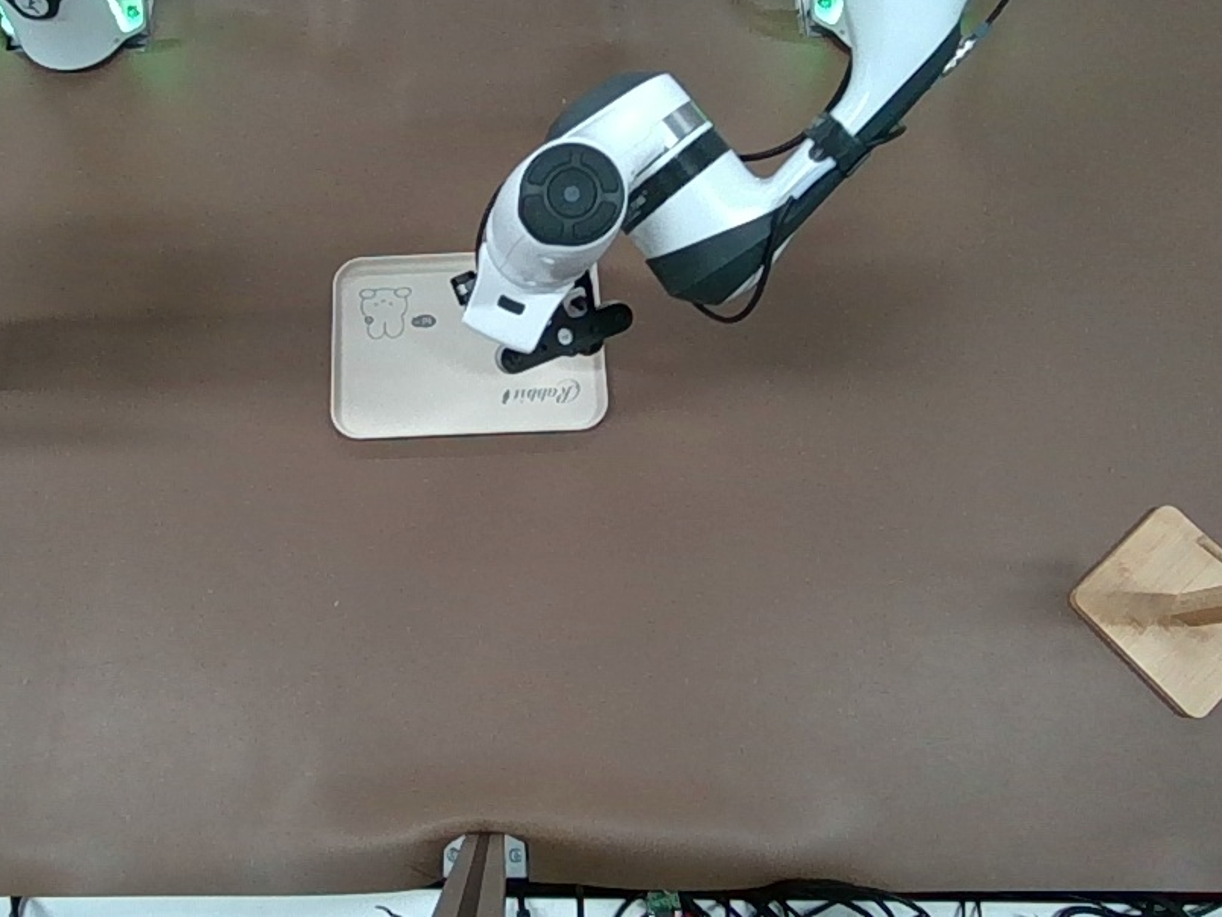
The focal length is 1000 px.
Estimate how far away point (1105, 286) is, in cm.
115.3
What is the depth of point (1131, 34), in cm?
128.1
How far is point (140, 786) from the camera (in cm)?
98.7
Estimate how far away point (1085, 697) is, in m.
0.998
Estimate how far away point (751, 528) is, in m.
1.062
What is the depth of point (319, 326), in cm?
115.5
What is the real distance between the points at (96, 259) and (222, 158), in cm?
19.5
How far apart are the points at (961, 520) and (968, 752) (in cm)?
23.1
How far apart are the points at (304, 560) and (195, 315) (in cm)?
32.0
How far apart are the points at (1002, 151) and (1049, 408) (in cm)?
32.7
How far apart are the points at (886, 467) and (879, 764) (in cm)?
30.2
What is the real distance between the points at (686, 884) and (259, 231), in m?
0.835
